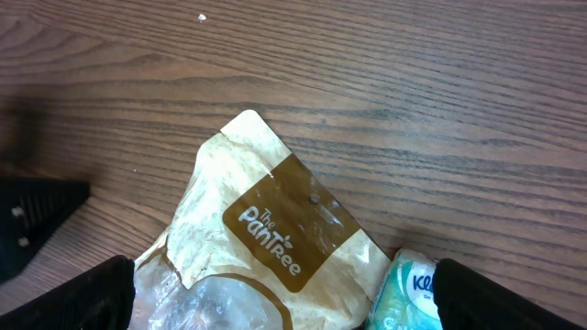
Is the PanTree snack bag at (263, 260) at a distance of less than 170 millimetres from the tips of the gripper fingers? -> Yep
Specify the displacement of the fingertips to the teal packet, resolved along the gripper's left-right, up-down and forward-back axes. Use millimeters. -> 66 millimetres right, then 77 millimetres down, then 49 millimetres forward
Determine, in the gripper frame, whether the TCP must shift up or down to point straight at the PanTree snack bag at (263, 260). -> Down
